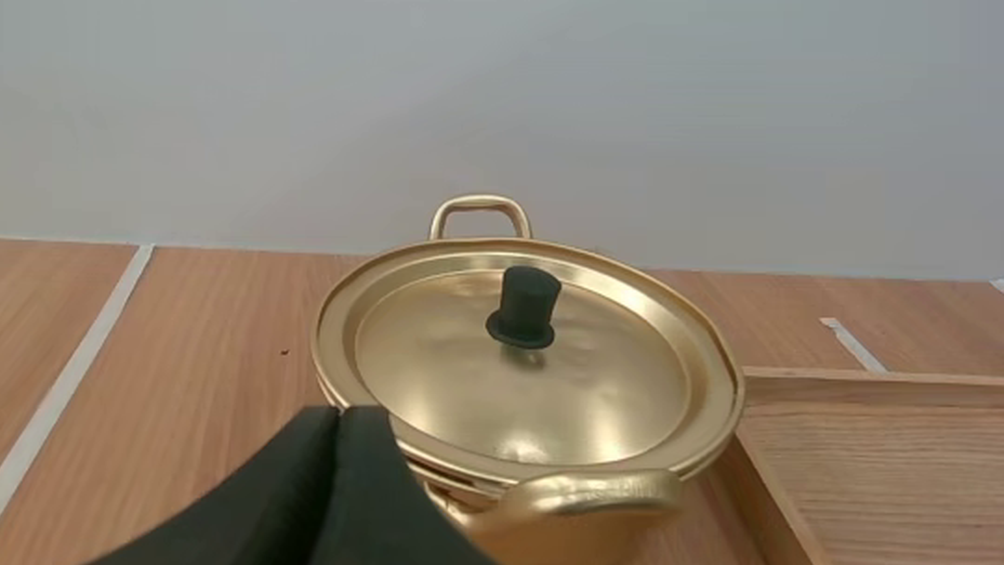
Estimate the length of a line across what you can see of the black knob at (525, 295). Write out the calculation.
Actual span ≈ 3.2 cm
Edges: (518, 347), (530, 266)
Span in the image = √((530 - 518)² + (347 - 266)²) = 82 px
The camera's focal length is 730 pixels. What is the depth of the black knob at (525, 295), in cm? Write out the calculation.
Depth = focal length · actual span / span in the image = 730 · 3.2 / 82 = 28.5 cm
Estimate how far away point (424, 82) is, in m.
0.443
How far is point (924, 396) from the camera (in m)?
0.373
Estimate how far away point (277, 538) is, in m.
0.077
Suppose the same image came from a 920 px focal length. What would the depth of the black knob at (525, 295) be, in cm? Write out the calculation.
Depth = focal length · actual span / span in the image = 920 · 3.2 / 82 = 35.9 cm
